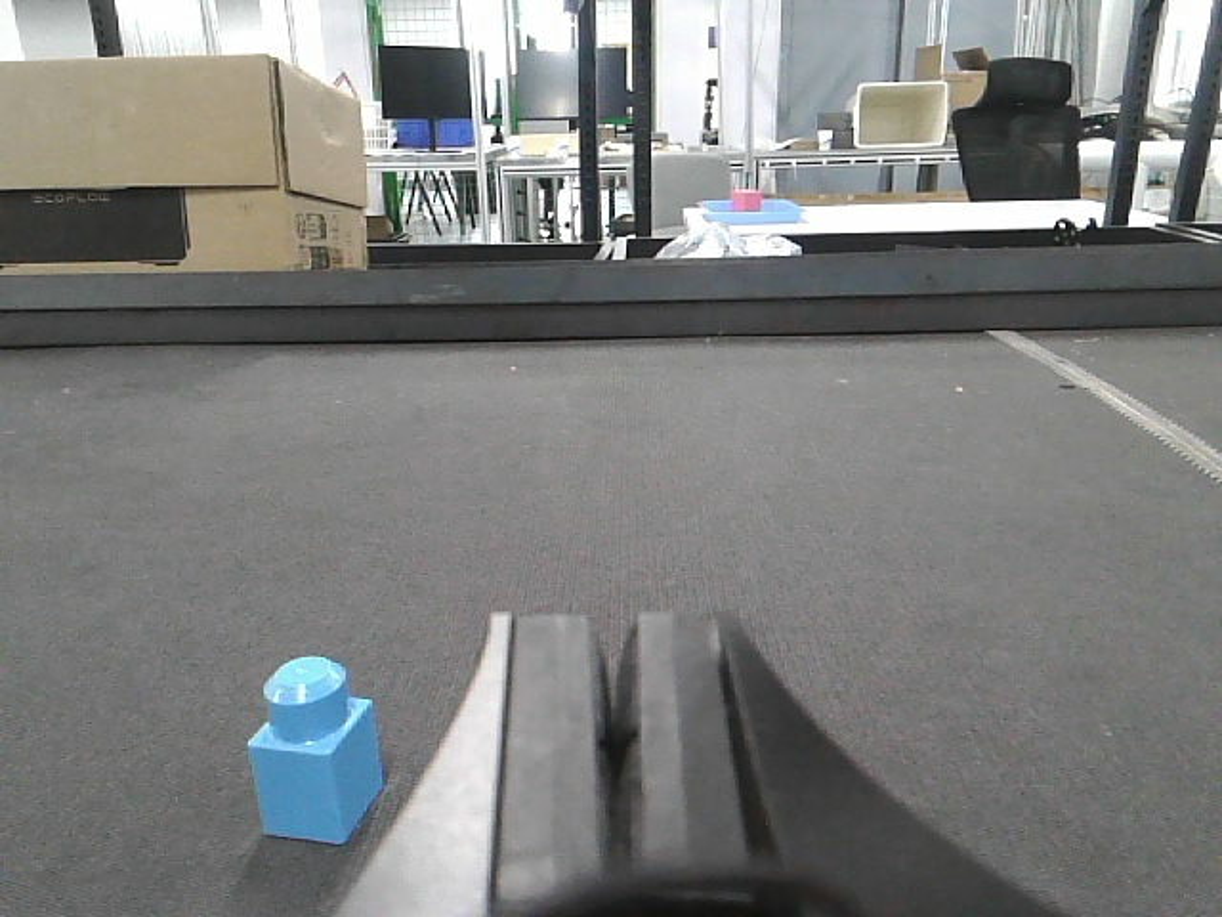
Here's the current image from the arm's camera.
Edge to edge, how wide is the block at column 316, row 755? roughly 4.6 centimeters
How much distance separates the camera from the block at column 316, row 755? roughly 31.8 centimeters
